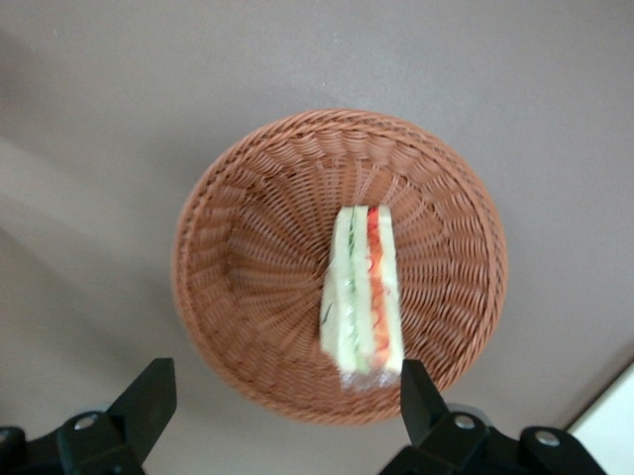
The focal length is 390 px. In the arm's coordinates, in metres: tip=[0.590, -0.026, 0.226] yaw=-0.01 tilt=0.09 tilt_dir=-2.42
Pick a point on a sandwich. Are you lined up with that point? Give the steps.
Sandwich: pixel (364, 292)
Where the gripper would land: (321, 246)
Offset right in the picture ≈ 0.037 m
Offset up in the picture ≈ -0.017 m
Picture right, in the arm's axes = (cos(yaw), sin(yaw)) = (cos(-0.01), sin(-0.01)) = (1.000, -0.010)
Picture up, in the arm's axes = (-sin(yaw), cos(yaw)) = (0.010, 1.000)
Move = offset right × picture right + offset up × picture up = 0.037 × (1.000, -0.010) + (-0.017) × (0.010, 1.000) = (0.037, -0.017) m
Target = tip + move = (0.590, -0.026) + (0.037, -0.017) = (0.627, -0.043) m
Length of the move = √(0.037² + (-0.017)²) = 0.041 m
Lined up (within 0.02 m)? 0.041 ≥ 0.02, so no
